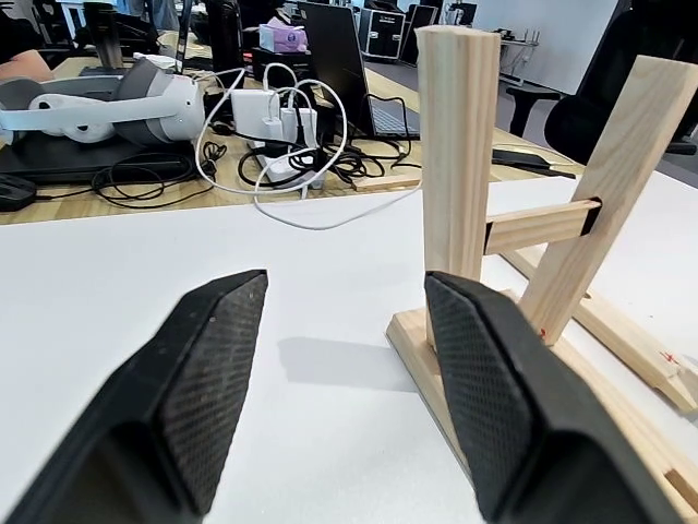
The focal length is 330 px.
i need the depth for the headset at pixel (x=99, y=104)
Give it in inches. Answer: around 17.7in
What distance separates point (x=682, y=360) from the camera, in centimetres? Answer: around 30.2cm
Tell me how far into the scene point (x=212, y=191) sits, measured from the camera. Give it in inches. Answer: around 19.2in
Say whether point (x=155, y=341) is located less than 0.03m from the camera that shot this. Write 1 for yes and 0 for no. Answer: 0
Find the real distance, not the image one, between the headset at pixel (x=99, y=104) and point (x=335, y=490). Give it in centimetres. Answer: around 54.8cm
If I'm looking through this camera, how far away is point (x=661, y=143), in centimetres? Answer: around 19.2cm
